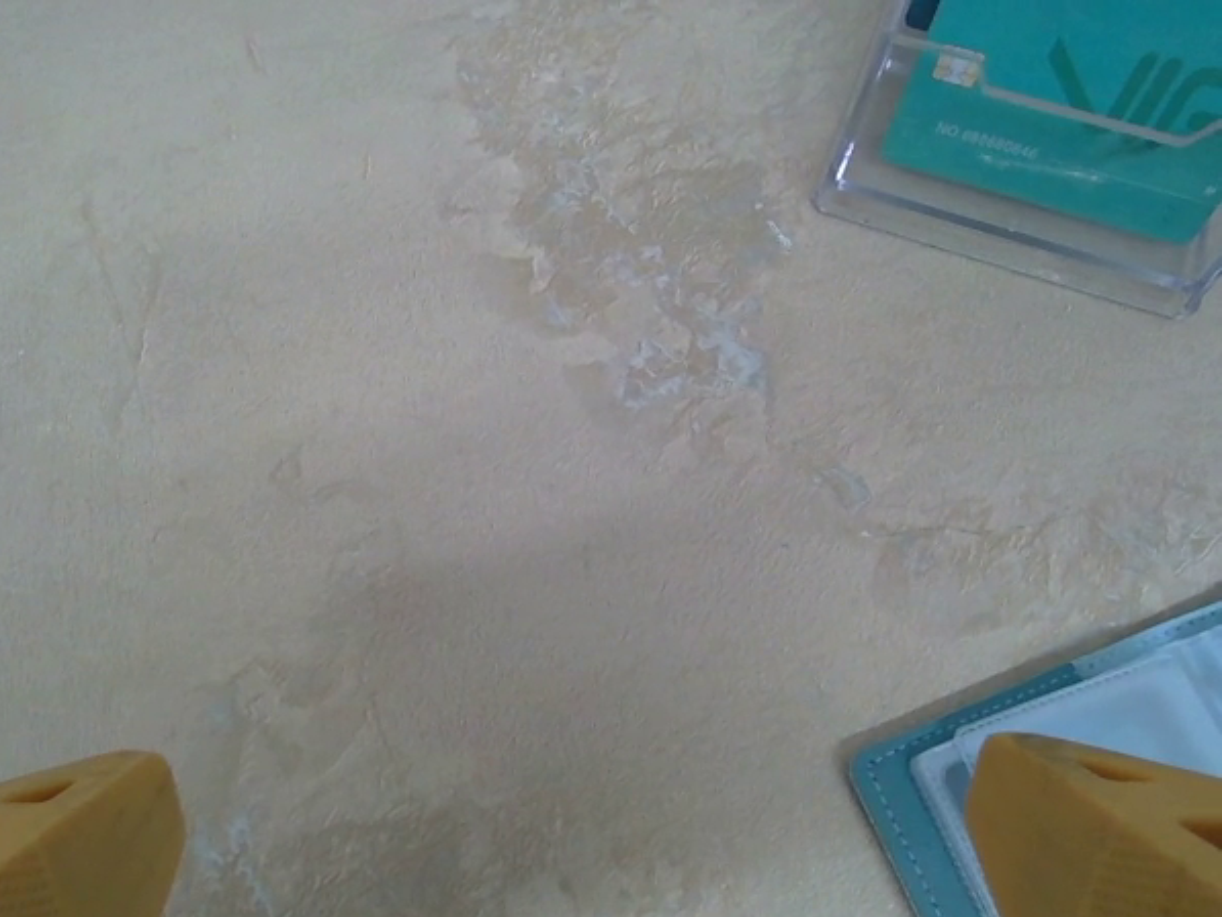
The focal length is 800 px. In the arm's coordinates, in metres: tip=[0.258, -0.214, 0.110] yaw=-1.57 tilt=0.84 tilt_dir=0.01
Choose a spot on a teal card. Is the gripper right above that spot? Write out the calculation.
Teal card: at (1137, 62)
Where the gripper would land: (568, 794)
Offset right in the image ≈ 0.141 m
Offset up in the image ≈ 0.169 m
Image right, in the arm's axes = (cos(yaw), sin(yaw)) = (cos(-1.57), sin(-1.57)) = (0.001, -1.000)
Image up, in the arm's axes = (-sin(yaw), cos(yaw)) = (1.000, 0.001)
Move = offset right * image right + offset up * image up = 0.141 * (0.001, -1.000) + 0.169 * (1.000, 0.001) = (0.169, -0.141) m
Target = tip + move = (0.258, -0.214) + (0.169, -0.141) = (0.427, -0.355) m
Length of the move = sqrt(0.169^2 + (-0.141)^2) = 0.220 m
Lined up (within 0.02 m)? 0.220 >= 0.02, so no
